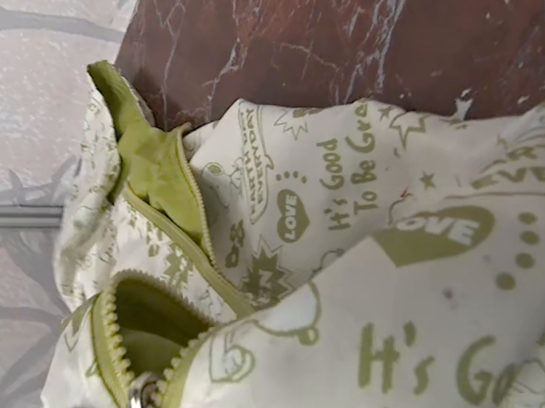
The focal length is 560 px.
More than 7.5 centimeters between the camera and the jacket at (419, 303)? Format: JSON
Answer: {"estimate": true}
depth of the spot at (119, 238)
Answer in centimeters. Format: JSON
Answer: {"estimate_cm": 47.9}
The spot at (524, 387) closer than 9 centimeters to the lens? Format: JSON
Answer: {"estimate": false}
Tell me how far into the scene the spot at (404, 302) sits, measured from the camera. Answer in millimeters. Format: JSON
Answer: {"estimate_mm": 152}
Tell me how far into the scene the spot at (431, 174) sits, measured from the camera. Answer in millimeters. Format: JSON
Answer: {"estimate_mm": 250}
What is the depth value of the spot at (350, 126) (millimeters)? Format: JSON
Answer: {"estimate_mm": 304}
